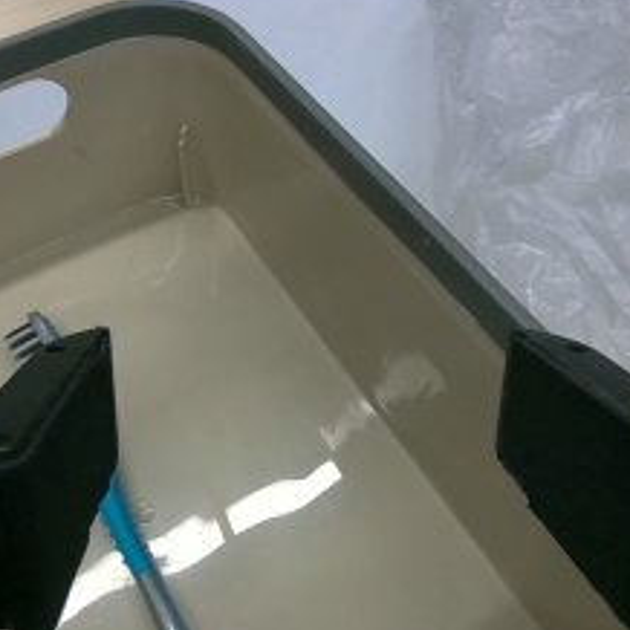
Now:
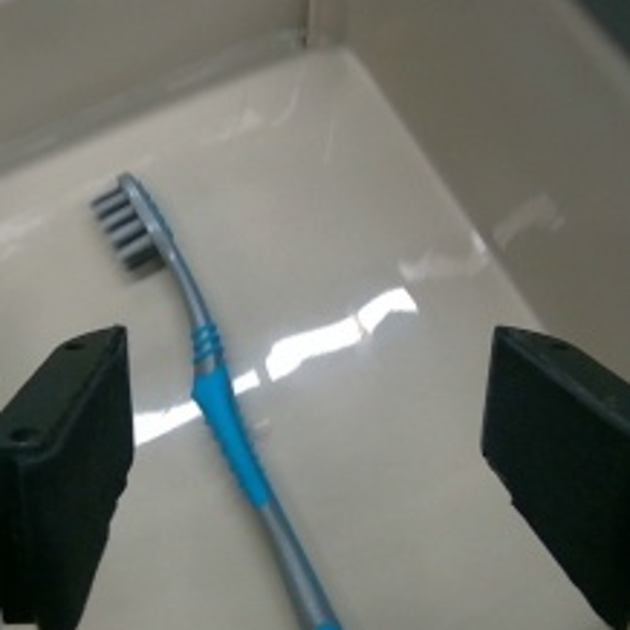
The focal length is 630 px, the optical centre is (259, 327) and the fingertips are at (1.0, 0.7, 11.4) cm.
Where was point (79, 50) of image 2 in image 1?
out of view
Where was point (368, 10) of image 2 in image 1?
[227, 178]
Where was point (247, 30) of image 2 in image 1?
[134, 196]
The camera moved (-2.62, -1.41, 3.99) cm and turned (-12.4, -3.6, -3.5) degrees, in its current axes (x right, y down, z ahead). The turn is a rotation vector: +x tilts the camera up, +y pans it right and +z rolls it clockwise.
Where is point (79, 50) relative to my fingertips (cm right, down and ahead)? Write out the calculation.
In image 1: out of view, so can't triangulate
Estimated depth ≈ 19.1 cm
Right of the camera = (x - centre x) · depth / focal length = (79 - 259) · 19.1 / 630 = -5.5 cm
Down from the camera = (y - centre y) · depth / focal length = (50 - 327) · 19.1 / 630 = -8.4 cm
From the fingertips = (right, down, depth) - fingertips = (-5.5, -8.4, 19.1) - (1.0, 0.7, 11.4) = (-6.5, -9.1, 7.7) cm
Between the fingers? no
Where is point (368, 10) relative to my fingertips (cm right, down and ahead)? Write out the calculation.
In image 1: (227, 178)
Lens distortion: small
With the camera's turn undone = (227, 178) rotated by (12.4, 3.6, 3.5) degrees = (280, 23)
Disparity in x = 280 - 368 = -88 px
Pixels from centre = 280 - 259 = 21 px
Depth = (focal length · move right - pixels from centre · move ahead) / disparity = (630 · (-2.62) - 21 · 3.99) / (-88) = (-1650.6 - 83.79) / (-88) = -1734.39 / (-88) = 19.7 cm
Right of the camera = (x - centre x) · depth / focal length = (368 - 259) · 19.7 / 630 = 3.4 cm
Down from the camera = (y - centre y) · depth / focal length = (10 - 327) · 19.7 / 630 = -9.9 cm
From the fingertips = (right, down, depth) - fingertips = (3.4, -9.9, 19.7) - (1.0, 0.7, 11.4) = (2.4, -10.6, 8.3) cm
Between the fingers? no
